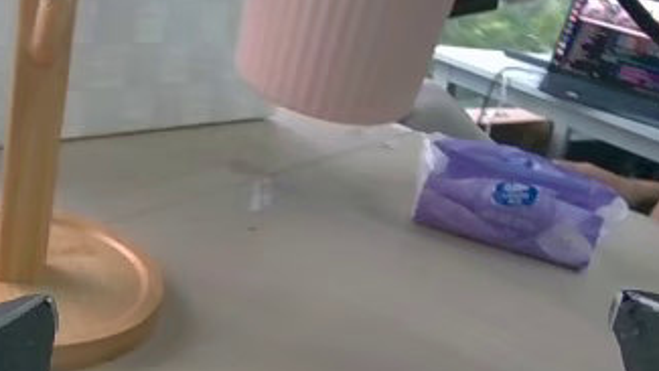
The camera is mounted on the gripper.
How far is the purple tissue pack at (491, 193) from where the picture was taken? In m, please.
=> 0.518 m
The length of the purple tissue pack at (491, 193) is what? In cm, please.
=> 12.0 cm
